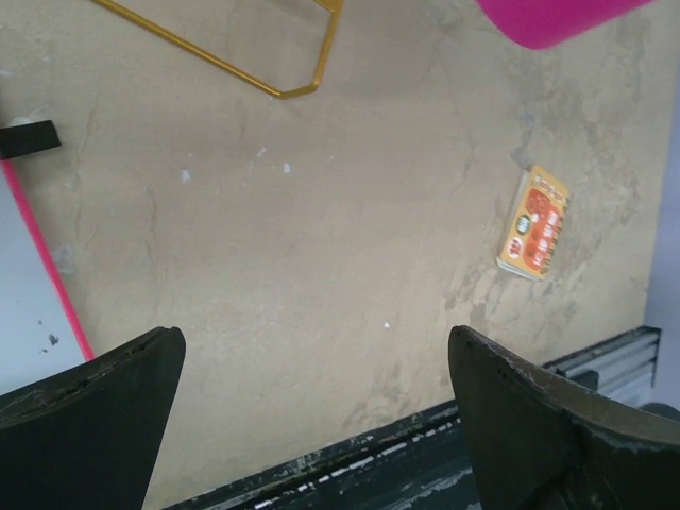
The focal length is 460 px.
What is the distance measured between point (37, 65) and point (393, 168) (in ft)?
0.814

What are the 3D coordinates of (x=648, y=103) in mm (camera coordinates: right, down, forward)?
(413, -203, 609)

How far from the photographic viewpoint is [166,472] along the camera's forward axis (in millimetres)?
306

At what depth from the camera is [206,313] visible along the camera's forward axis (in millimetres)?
305

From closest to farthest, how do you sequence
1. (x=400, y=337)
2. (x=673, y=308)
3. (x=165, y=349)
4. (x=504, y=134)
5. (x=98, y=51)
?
1. (x=165, y=349)
2. (x=98, y=51)
3. (x=400, y=337)
4. (x=504, y=134)
5. (x=673, y=308)

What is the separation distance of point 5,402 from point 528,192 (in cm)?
47.7

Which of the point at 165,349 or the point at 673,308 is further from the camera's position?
the point at 673,308

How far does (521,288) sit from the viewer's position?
1.667 feet

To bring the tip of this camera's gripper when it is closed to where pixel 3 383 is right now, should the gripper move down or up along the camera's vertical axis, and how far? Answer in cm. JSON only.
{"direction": "down", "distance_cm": 2.9}

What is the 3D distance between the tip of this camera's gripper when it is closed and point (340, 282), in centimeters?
21.7

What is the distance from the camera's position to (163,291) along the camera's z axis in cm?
28.7

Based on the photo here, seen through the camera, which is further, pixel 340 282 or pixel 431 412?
pixel 431 412

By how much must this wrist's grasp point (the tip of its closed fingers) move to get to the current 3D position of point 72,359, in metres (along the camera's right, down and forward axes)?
(-0.129, 0.028, 0.084)

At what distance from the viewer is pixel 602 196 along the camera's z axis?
577mm

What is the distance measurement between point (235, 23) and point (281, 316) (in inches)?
7.81

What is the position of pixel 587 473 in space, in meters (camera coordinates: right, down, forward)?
(0.037, 0.033, 0.067)

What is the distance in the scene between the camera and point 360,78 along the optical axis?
0.345 metres

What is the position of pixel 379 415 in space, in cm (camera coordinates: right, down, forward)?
(3.6, 14.6, 41.3)

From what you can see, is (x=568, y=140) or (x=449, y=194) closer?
(x=449, y=194)

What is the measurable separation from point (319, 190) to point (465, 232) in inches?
6.75

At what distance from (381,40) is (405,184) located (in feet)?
0.371

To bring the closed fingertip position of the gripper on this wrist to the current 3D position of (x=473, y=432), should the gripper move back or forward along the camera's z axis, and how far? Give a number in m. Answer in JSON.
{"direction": "back", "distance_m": 0.027}

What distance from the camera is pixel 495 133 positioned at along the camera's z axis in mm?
442

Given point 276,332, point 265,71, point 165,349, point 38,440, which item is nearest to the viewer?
point 38,440

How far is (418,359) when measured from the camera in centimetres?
43.0

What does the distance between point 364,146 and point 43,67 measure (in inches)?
8.38

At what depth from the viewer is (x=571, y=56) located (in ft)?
1.617
